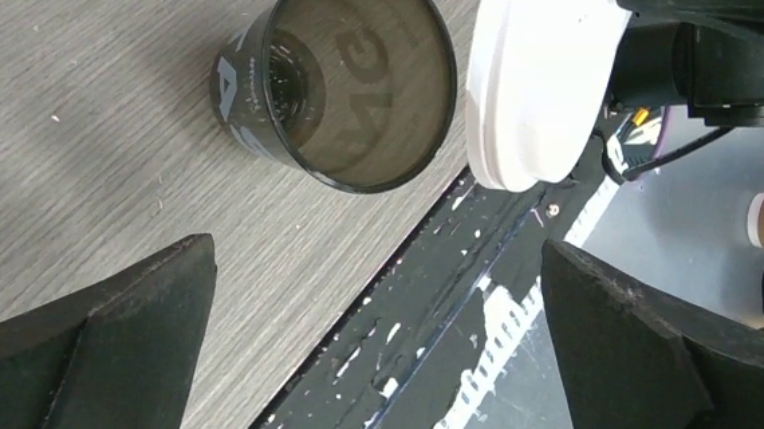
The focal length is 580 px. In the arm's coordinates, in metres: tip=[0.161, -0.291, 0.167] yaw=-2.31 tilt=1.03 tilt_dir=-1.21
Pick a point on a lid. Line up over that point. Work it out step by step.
Lid: at (550, 27)
Going straight down, the gripper lands at: (184, 216)
Gap right in the image ≈ 0.032 m
Gap up in the image ≈ 0.056 m
Image right, in the arm's axes = (cos(yaw), sin(yaw)) = (cos(-2.31), sin(-2.31)) = (-0.674, -0.739)
Image up, in the arm's axes = (-sin(yaw), cos(yaw)) = (0.739, -0.674)
Move = gap right * image right + gap up * image up = 0.032 * (-0.674, -0.739) + 0.056 * (0.739, -0.674) = (0.020, -0.061) m
Goal = tip + move = (0.161, -0.291) + (0.020, -0.061) = (0.181, -0.352) m
Distance to move = sqrt(0.020^2 + (-0.061)^2) = 0.064 m
Lined up before the move (within 0.02 m)? 0.064 >= 0.02, so no
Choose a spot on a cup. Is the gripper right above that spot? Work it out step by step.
Cup: at (333, 81)
Going straight down, the gripper lands at: (184, 216)
Gap right in the image ≈ 0.071 m
Gap up in the image ≈ 0.069 m
Image right, in the arm's axes = (cos(yaw), sin(yaw)) = (cos(-2.31), sin(-2.31)) = (-0.674, -0.739)
Image up, in the arm's axes = (-sin(yaw), cos(yaw)) = (0.739, -0.674)
Move = gap right * image right + gap up * image up = 0.071 * (-0.674, -0.739) + 0.069 * (0.739, -0.674) = (0.003, -0.099) m
Goal = tip + move = (0.161, -0.291) + (0.003, -0.099) = (0.164, -0.390) m
Distance to move = sqrt(0.003^2 + (-0.099)^2) = 0.099 m
Lined up (within 0.02 m)? 0.099 >= 0.02, so no
